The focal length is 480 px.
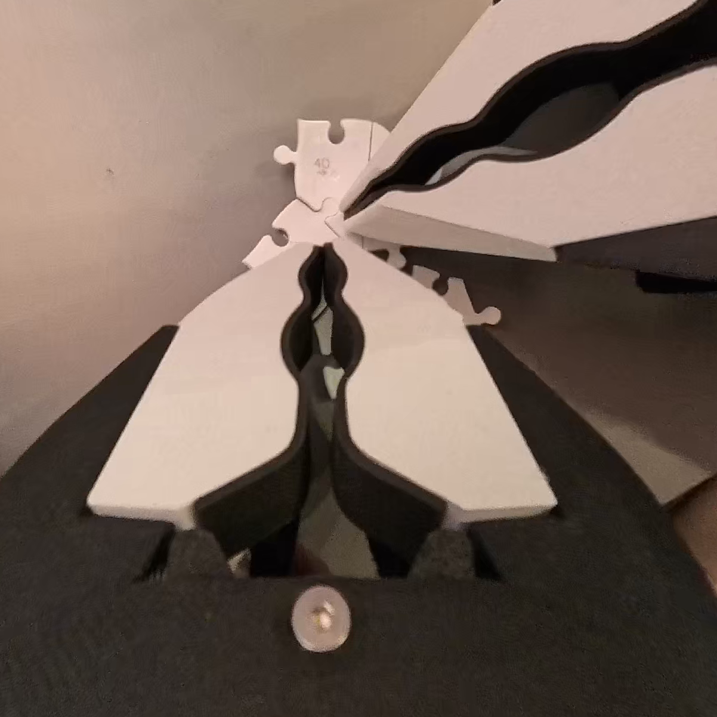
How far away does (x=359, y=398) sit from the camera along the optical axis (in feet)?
0.266

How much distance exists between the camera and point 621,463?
75 millimetres

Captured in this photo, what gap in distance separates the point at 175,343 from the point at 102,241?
7.0 centimetres

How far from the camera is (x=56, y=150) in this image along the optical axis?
130 millimetres

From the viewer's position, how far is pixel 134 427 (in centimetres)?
7.4

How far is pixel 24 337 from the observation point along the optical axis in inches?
5.19

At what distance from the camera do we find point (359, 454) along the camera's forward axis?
0.073m

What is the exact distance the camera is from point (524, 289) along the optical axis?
6.19 inches

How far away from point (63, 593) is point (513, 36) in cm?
12.1

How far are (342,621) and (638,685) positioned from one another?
0.028 m

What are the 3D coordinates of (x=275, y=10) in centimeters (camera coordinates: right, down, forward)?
(-2.7, -11.4, 13.8)

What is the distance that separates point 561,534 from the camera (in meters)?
0.066

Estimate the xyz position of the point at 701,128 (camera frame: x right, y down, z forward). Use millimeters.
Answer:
(57, -39, 79)

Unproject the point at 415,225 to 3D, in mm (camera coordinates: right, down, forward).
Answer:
(14, -34, 117)

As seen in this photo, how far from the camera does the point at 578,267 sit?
0.160 metres
